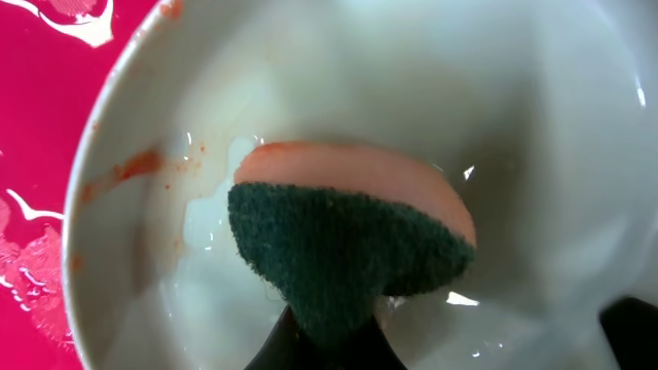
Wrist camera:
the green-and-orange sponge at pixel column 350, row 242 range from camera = 70 millimetres
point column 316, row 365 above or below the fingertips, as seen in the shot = below
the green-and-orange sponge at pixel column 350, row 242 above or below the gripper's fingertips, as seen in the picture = above
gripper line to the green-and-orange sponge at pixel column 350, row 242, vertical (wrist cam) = up by 31 millimetres
